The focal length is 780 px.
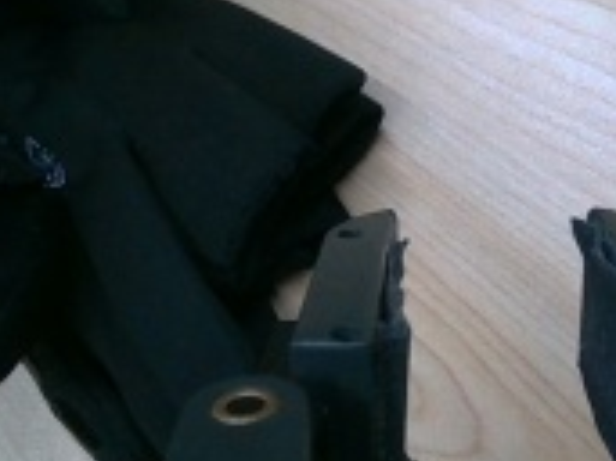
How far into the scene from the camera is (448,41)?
187 mm

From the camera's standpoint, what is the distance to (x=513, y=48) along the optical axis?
0.589 feet

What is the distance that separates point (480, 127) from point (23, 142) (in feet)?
0.357

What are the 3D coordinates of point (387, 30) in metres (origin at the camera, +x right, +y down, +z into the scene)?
(0.021, -0.050, 0.195)

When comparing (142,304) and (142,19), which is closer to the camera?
(142,304)

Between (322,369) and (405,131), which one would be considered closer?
(322,369)

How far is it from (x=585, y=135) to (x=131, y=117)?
10.5 centimetres

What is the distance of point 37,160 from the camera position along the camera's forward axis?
19.5 centimetres

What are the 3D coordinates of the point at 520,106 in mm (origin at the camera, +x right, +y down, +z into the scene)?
(49, -28, 172)

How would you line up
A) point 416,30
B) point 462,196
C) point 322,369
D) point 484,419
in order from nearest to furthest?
point 322,369
point 484,419
point 462,196
point 416,30

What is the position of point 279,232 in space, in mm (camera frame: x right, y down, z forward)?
(-5, 0, 174)

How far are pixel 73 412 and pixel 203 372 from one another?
0.036 meters

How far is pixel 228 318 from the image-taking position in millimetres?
167

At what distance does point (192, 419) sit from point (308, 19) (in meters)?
0.155

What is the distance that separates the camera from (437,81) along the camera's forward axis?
0.602 feet

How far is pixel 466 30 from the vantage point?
18.7 cm

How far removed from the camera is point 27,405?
18.8cm

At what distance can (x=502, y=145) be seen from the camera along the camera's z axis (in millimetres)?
170

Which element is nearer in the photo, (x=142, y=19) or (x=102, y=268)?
(x=102, y=268)

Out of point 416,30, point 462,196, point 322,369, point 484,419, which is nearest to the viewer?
point 322,369

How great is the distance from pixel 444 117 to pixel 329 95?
0.027 m

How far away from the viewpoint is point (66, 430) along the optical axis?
0.596 feet

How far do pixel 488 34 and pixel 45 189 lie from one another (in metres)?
0.110
